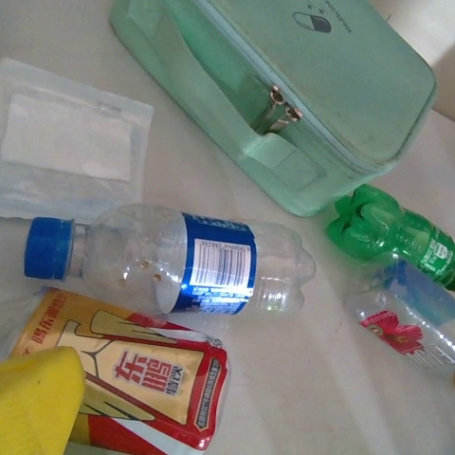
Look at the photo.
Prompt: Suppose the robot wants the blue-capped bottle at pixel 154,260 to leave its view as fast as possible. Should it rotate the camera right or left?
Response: right

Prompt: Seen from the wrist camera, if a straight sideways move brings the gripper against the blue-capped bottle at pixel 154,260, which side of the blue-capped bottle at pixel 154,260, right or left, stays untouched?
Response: left

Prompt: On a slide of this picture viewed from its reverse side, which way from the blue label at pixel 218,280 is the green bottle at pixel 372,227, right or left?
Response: left

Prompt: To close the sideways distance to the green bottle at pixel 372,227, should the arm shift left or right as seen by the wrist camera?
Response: right

